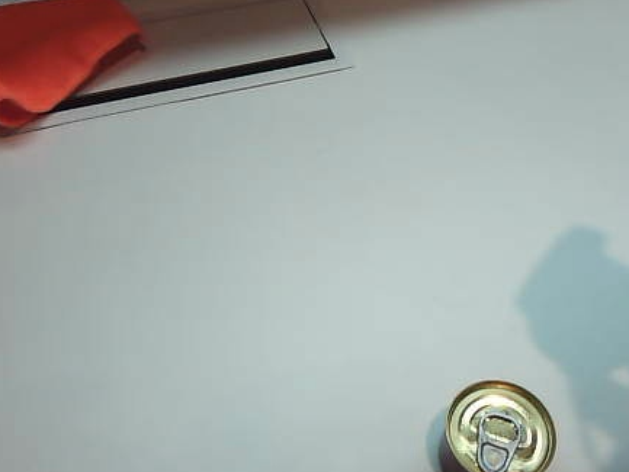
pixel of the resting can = (497, 439)
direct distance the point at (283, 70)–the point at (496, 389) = 33 cm
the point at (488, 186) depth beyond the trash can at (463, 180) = not visible
